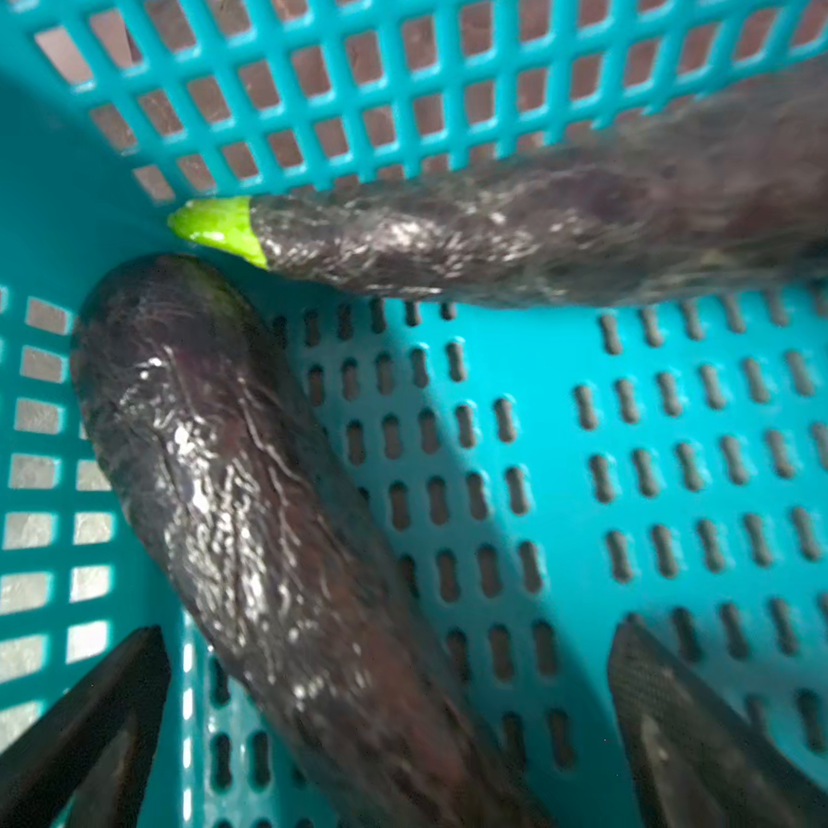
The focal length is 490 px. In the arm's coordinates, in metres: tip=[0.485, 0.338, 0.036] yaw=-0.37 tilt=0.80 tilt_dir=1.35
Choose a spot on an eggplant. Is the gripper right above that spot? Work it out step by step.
Eggplant: pixel (246, 511)
Where the gripper would land: (389, 660)
Error right in the image ≈ -0.022 m
Error up in the image ≈ 0.025 m
Image right, in the arm's axes = (cos(yaw), sin(yaw)) = (cos(-0.37), sin(-0.37)) = (0.932, -0.362)
Image up, in the arm's axes = (-sin(yaw), cos(yaw)) = (0.362, 0.932)
Move = error right · image right + error up · image up = -0.022 · (0.932, -0.362) + 0.025 · (0.362, 0.932) = (-0.011, 0.031) m
Goal = tip + move = (0.485, 0.338) + (-0.011, 0.031) = (0.474, 0.369) m
Length of the move = √((-0.011)² + 0.031²) = 0.033 m
Lined up (within 0.02 m)? 0.033 ≥ 0.02, so no
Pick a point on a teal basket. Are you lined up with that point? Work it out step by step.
Teal basket: pixel (803, 471)
Where the gripper would land: (389, 660)
Error right in the image ≈ 0.084 m
Error up in the image ≈ 0.034 m
Image right, in the arm's axes = (cos(yaw), sin(yaw)) = (cos(-0.37), sin(-0.37)) = (0.932, -0.362)
Image up, in the arm's axes = (-sin(yaw), cos(yaw)) = (0.362, 0.932)
Move = error right · image right + error up · image up = 0.084 · (0.932, -0.362) + 0.034 · (0.362, 0.932) = (0.091, 0.001) m
Goal = tip + move = (0.485, 0.338) + (0.091, 0.001) = (0.576, 0.339) m
Length of the move = √(0.091² + 0.001²) = 0.091 m
Lined up (within 0.02 m)? 0.091 ≥ 0.02, so no
